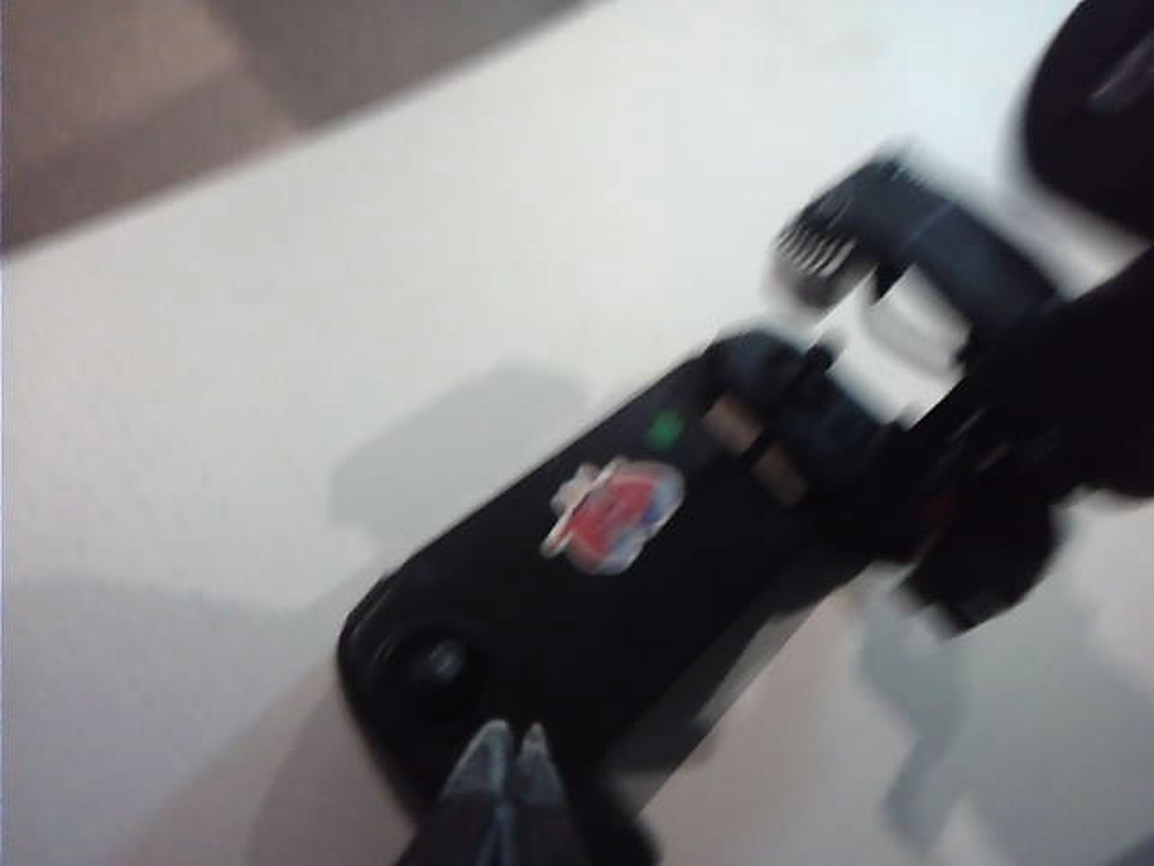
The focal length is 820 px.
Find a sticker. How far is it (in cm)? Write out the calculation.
Position in the image: (610, 509)
Edges: (571, 480), (644, 542)
Span in the image = sqrt((644 - 571)^2 + (542 - 480)^2) = 96 px
True span ≈ 3.1 cm
Distance = focal length * true span / span in the image = 820 * 3.1 / 96 = 26.5 cm
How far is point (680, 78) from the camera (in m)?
0.418
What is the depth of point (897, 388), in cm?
37.2
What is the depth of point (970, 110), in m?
0.481
